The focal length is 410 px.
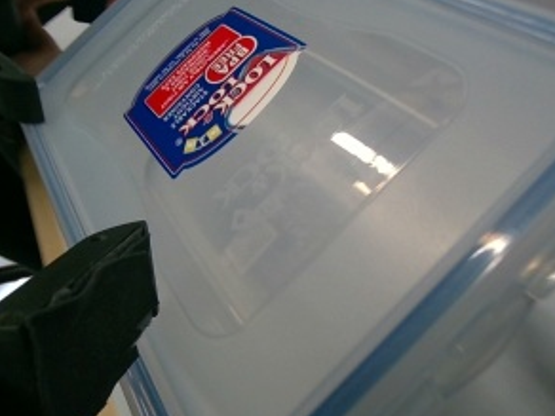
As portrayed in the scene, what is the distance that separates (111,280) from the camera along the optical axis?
75mm

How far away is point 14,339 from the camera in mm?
58

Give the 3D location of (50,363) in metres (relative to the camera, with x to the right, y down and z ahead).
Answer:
(-0.032, 0.022, 0.062)

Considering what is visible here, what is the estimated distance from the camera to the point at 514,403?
11.2 cm

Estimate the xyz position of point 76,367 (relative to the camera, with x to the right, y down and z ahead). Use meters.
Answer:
(-0.031, 0.025, 0.068)

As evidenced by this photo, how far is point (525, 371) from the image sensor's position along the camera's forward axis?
4.48 inches

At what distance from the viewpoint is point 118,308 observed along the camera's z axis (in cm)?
7.7

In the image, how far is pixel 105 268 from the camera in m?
0.073

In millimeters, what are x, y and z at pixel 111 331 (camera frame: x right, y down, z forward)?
(-29, 22, 76)

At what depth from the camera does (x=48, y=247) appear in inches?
9.88

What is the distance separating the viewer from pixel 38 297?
0.214 feet

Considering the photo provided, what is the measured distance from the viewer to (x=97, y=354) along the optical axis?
7.2 cm
